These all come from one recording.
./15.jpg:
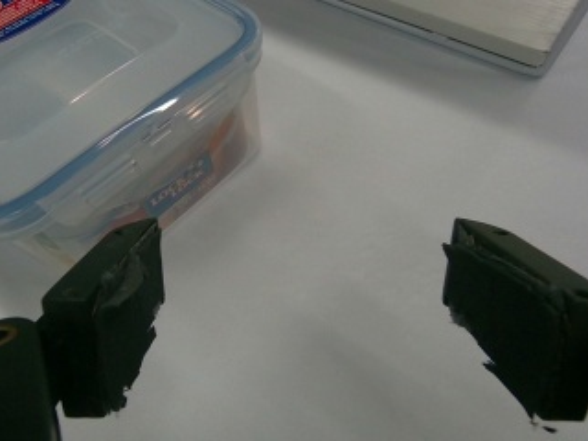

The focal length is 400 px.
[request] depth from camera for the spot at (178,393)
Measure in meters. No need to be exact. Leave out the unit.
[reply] 0.15
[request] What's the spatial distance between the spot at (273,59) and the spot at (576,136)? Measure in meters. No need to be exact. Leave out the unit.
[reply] 0.16
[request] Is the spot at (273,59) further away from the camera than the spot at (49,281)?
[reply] Yes.
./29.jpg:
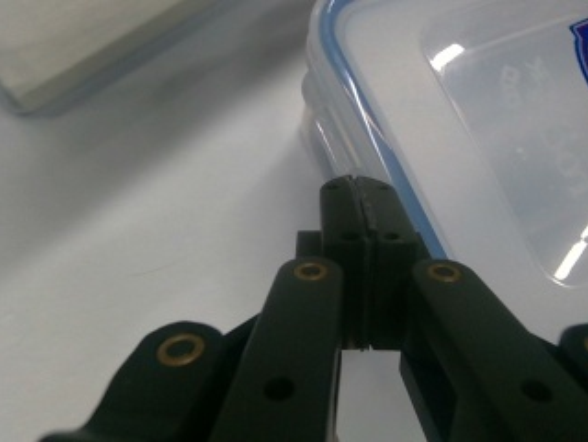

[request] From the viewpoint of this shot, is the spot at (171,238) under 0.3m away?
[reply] Yes.
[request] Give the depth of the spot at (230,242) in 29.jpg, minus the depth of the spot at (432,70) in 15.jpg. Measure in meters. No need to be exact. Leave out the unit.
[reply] -0.07
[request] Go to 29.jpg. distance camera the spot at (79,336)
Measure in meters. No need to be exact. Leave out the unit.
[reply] 0.14
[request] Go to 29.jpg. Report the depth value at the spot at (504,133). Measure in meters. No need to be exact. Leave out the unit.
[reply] 0.17
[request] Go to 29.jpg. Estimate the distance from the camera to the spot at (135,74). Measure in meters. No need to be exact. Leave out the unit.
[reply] 0.17
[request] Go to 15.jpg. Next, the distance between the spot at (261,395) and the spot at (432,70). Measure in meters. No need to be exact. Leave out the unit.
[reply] 0.19
